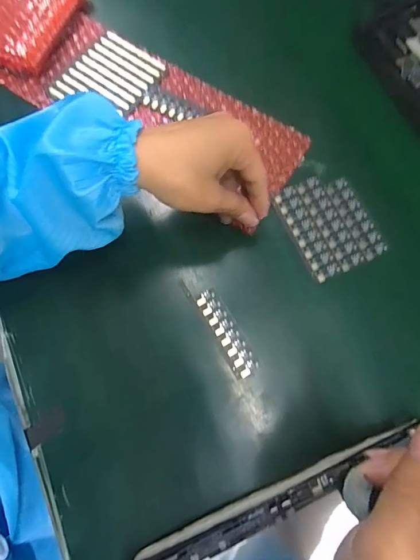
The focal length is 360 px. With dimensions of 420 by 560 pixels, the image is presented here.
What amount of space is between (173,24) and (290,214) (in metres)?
0.567

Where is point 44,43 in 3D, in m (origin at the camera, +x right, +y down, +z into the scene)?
(-0.169, -0.242, 0.370)

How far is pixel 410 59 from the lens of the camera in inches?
14.37

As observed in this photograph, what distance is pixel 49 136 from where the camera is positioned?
0.720 feet

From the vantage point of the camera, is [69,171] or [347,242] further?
[347,242]

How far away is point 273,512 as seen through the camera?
10.01 inches

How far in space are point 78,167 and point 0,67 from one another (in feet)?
0.851

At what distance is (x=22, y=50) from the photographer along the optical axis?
35.4 centimetres

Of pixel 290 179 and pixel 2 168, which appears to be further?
pixel 290 179

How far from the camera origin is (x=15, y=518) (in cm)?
29.9

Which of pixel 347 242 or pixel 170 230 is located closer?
pixel 347 242

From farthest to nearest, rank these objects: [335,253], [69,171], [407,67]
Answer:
[407,67]
[335,253]
[69,171]

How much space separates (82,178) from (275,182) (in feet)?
0.618

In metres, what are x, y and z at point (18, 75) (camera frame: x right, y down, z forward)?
(-0.198, -0.212, 0.375)

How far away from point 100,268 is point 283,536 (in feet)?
0.964

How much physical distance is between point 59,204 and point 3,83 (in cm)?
24.1

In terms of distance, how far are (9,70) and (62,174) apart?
0.822ft

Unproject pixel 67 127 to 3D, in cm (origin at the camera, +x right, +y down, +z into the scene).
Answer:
(-9.0, -9.7, 23.1)

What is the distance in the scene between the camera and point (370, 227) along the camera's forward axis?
336mm

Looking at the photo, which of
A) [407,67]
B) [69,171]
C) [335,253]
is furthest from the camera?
[407,67]

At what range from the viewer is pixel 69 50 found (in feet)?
1.272

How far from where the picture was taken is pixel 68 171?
22.0cm

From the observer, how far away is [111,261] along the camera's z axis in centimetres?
38.5
